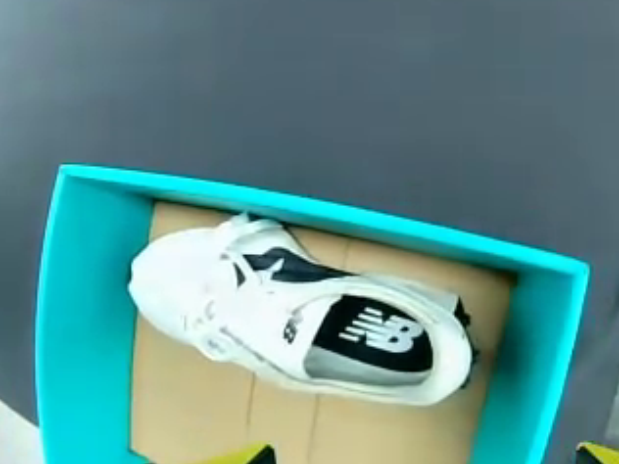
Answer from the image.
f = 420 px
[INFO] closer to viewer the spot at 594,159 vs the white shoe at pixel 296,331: the white shoe at pixel 296,331
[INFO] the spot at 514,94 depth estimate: 33.6 centimetres
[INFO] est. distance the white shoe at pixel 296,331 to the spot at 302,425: 15.9 centimetres
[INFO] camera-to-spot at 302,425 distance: 34.9 centimetres
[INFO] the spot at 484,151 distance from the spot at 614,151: 12.9 centimetres
